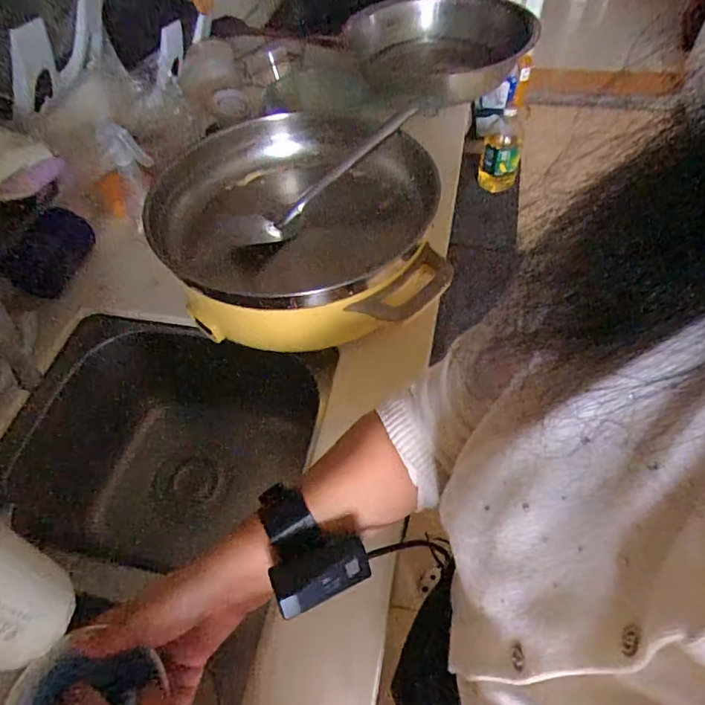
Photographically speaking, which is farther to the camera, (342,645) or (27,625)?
(342,645)

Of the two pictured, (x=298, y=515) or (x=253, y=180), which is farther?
(x=253, y=180)

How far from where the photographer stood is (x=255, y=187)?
730 millimetres

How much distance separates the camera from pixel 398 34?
1.048 meters

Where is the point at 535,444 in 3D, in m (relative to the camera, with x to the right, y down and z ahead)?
(0.083, 0.042, 0.223)

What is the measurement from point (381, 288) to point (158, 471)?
1.334 feet

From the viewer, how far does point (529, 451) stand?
0.226 metres

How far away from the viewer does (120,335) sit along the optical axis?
26.09 inches

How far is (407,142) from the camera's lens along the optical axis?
26.14 inches

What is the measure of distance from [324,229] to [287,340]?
190mm

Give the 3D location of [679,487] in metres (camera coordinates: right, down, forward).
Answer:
(0.112, 0.046, 0.168)

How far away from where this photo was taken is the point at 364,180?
671 millimetres

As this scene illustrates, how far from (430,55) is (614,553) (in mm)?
1198

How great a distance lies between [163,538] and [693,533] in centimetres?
64.9

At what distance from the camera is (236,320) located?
0.554m

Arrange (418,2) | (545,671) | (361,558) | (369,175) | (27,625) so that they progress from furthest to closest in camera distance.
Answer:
(418,2), (369,175), (361,558), (27,625), (545,671)

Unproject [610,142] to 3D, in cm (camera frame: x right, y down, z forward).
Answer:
(116.4, -94.7, 221.6)

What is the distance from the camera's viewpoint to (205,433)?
2.308ft

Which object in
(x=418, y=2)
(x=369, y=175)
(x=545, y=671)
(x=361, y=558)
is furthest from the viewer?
(x=418, y=2)

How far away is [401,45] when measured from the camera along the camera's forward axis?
42.20 inches

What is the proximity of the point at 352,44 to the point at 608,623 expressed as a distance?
1.134 meters

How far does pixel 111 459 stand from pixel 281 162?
0.484 m

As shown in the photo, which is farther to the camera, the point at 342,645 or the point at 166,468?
the point at 166,468
